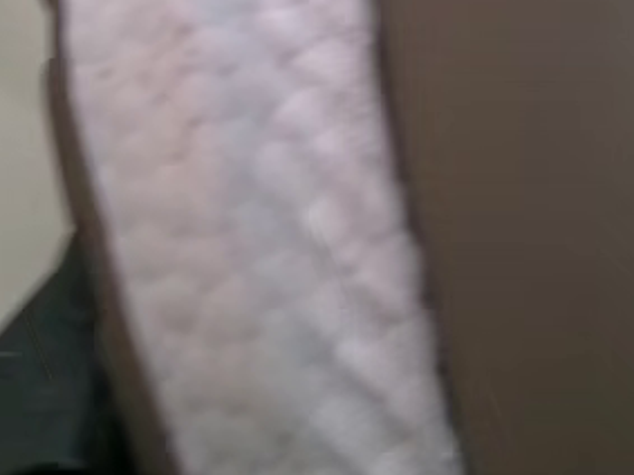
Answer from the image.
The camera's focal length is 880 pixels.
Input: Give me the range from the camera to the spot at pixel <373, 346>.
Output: approximately 0.063 metres
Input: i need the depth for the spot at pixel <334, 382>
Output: approximately 0.063 metres
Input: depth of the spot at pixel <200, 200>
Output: approximately 0.060 metres
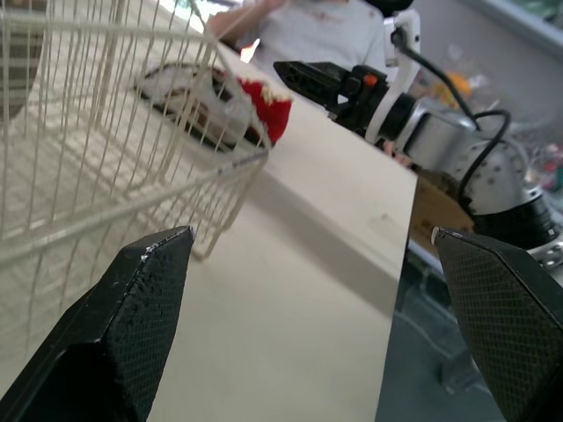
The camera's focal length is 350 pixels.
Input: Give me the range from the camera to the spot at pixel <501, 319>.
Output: approximately 0.071 metres
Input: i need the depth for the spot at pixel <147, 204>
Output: approximately 0.149 metres
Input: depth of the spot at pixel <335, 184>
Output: approximately 0.491 metres
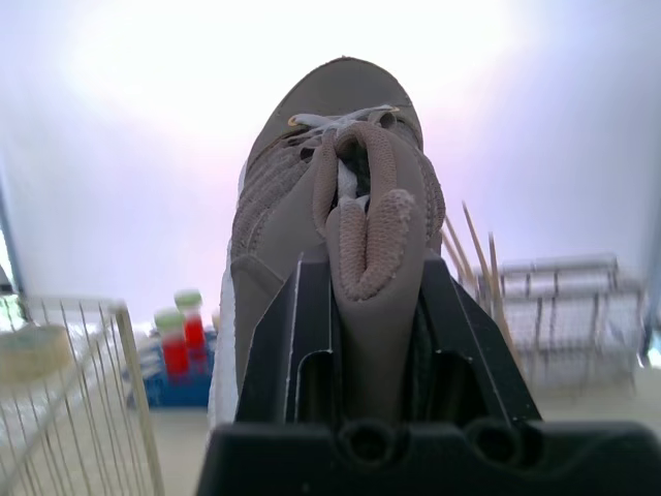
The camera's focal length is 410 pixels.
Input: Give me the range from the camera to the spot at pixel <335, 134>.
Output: approximately 0.105 metres
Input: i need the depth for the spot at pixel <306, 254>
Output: approximately 0.082 metres
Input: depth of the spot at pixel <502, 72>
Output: approximately 0.688 metres
